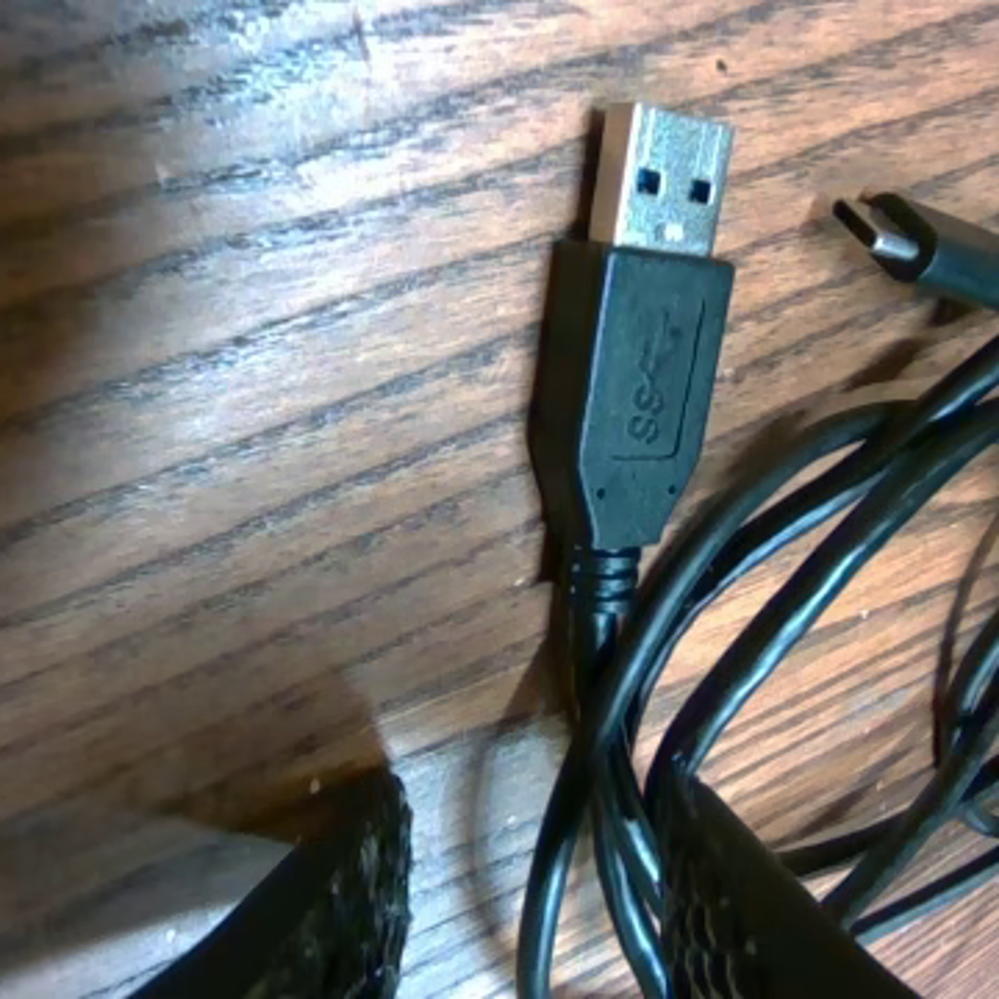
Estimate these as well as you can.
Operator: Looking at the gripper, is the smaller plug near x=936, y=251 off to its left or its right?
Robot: right
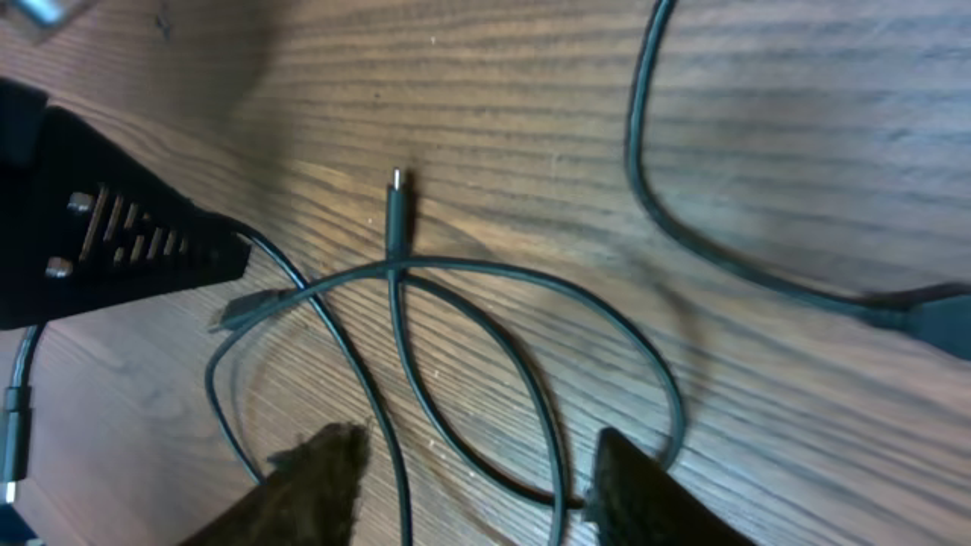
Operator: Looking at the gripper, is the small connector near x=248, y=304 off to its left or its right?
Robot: left
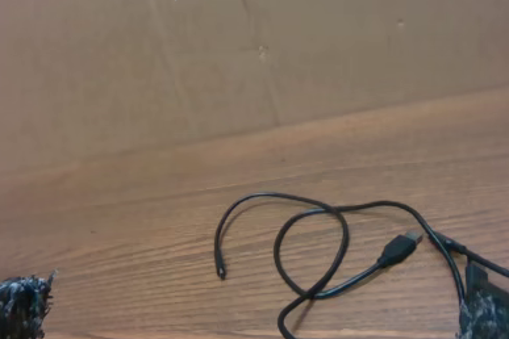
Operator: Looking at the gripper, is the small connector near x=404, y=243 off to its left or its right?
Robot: right
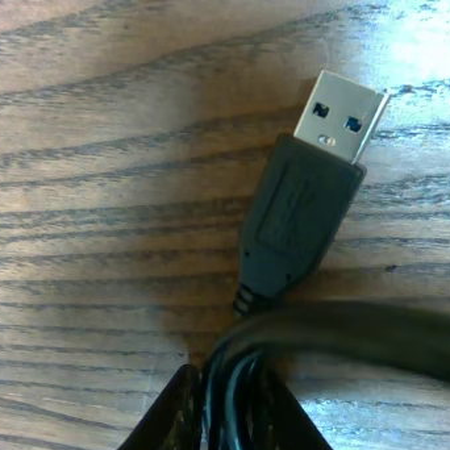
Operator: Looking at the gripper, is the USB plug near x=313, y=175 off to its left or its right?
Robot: right
